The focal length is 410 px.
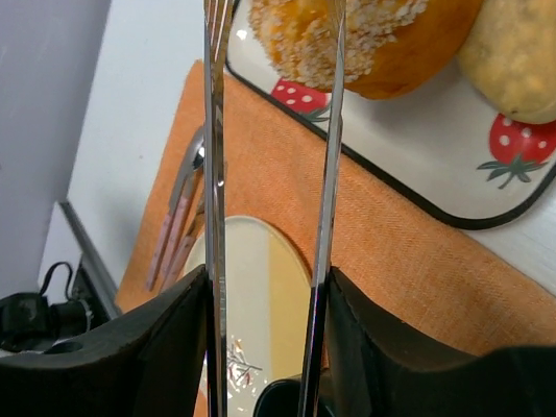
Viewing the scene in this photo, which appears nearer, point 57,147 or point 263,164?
point 263,164

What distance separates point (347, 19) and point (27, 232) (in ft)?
2.917

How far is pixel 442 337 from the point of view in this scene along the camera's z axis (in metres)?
0.255

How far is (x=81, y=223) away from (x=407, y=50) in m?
0.723

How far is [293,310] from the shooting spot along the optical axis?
35.8cm

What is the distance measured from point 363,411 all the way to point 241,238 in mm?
341

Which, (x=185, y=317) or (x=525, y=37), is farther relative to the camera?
(x=525, y=37)

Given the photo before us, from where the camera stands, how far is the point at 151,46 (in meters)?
0.601

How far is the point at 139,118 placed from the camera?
0.619 m

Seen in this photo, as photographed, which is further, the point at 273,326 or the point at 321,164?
the point at 273,326

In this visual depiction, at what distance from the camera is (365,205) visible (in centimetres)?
30.1

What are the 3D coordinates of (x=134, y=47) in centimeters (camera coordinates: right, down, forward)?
(-22.2, -24.9, 64.4)

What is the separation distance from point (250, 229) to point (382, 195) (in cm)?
15.6

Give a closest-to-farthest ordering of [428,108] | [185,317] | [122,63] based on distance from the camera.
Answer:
[185,317]
[428,108]
[122,63]

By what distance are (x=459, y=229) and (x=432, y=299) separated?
0.049 m

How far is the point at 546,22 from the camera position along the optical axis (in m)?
0.203

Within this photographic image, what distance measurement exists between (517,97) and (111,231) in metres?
0.620

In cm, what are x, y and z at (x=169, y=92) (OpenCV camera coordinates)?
(-14.5, -15.6, 55.7)

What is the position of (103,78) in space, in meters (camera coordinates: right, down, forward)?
(-0.304, -0.226, 0.726)

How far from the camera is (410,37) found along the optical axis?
8.11 inches

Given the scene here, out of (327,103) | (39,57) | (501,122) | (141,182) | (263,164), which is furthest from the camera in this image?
(39,57)

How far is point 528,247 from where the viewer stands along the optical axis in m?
0.237

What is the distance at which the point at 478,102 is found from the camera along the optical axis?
0.263 metres
